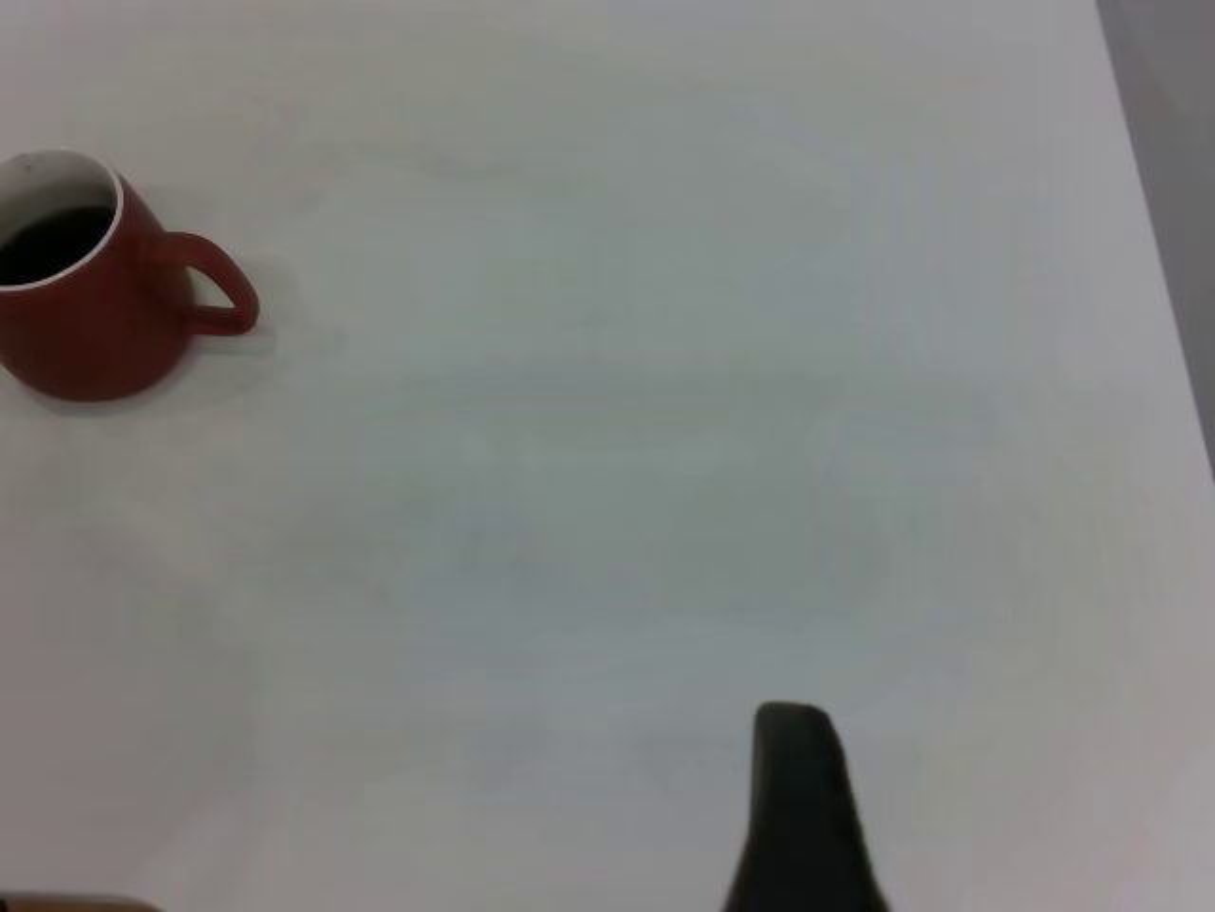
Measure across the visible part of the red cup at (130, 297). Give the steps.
True size ≈ 9.8 cm
Edge pixels: (130, 187), (130, 394)
Size in the image = 394 - 187 = 207 px
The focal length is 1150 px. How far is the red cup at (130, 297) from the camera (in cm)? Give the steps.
Depth = focal length · true size / size in the image = 1150 · 9.8 / 207 = 54.4 cm
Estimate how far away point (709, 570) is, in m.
0.509
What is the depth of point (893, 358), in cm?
56.3
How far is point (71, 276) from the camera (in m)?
0.483
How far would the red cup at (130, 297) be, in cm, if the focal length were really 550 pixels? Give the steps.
Depth = focal length · true size / size in the image = 550 · 9.8 / 207 = 26.0 cm
